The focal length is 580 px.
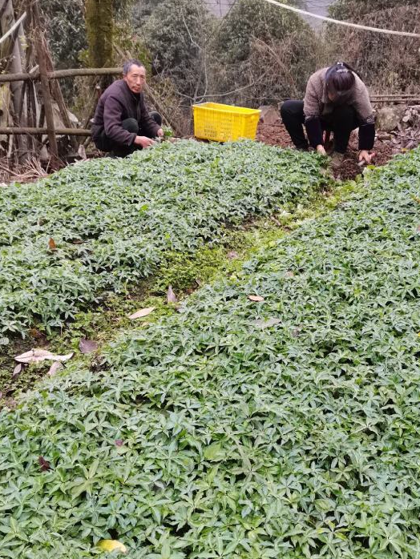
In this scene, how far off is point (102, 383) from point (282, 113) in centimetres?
549

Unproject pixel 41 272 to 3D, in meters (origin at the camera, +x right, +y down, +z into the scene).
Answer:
(-1.12, -0.04, 3.90)

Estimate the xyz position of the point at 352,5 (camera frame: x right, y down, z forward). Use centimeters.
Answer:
(317, -607, 1334)

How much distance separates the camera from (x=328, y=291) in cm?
364

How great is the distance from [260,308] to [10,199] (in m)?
2.77

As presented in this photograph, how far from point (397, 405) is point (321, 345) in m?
0.61

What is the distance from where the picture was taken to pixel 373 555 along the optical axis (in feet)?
6.41

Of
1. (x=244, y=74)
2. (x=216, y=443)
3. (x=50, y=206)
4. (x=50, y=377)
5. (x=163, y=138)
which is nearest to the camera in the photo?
(x=216, y=443)

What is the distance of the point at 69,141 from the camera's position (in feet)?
24.9

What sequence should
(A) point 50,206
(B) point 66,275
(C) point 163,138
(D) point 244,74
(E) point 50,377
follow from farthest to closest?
(D) point 244,74 → (C) point 163,138 → (A) point 50,206 → (B) point 66,275 → (E) point 50,377

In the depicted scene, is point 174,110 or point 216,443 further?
point 174,110

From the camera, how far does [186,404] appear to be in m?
2.62

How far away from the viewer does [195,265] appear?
450 centimetres

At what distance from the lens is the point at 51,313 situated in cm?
367

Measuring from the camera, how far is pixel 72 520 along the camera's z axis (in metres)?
2.04

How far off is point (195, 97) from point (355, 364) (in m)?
12.9

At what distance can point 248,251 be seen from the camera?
190 inches

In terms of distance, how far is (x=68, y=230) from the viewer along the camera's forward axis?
4523mm

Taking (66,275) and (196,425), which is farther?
(66,275)

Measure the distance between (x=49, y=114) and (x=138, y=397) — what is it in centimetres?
510

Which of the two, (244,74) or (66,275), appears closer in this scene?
(66,275)

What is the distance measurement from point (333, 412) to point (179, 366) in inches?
31.3

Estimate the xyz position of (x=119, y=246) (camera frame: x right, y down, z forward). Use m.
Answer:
(-0.67, -0.24, 4.32)
